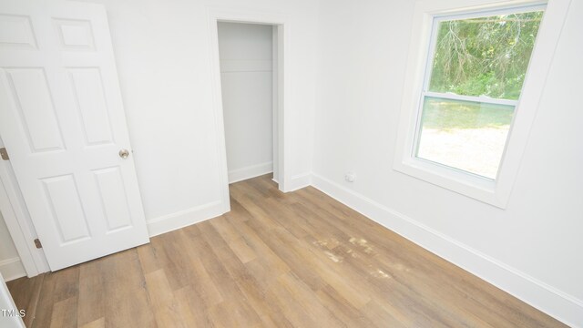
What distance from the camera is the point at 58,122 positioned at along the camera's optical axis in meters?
2.11

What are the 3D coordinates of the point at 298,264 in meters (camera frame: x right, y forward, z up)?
(0.06, 2.49, -0.92)

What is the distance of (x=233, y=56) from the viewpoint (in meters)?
3.62

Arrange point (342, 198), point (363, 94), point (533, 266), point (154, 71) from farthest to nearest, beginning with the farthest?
point (342, 198) > point (363, 94) > point (154, 71) > point (533, 266)

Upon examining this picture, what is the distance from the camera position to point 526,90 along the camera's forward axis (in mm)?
1875

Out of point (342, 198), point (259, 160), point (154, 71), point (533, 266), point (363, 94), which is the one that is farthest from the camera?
point (259, 160)

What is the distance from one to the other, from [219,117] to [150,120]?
675 mm

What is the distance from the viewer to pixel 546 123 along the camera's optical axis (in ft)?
6.02

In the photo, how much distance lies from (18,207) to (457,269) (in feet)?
12.2

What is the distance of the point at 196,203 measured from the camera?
3068 mm

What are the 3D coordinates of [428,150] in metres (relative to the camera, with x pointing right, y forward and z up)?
(1.35, 2.68, 0.13)

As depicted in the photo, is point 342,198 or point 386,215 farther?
point 342,198

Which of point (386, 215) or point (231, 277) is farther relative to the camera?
point (386, 215)

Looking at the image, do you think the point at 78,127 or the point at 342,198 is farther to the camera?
the point at 342,198

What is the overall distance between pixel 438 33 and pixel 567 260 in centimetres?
197

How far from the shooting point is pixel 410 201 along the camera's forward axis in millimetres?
2791

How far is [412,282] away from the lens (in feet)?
7.56

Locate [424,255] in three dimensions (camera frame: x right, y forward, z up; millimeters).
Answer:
(1270, 2615, -877)

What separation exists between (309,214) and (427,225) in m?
1.29

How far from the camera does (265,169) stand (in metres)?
4.42

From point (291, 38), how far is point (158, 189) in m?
2.26

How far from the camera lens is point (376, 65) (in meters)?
2.80

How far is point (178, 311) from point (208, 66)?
85.9 inches
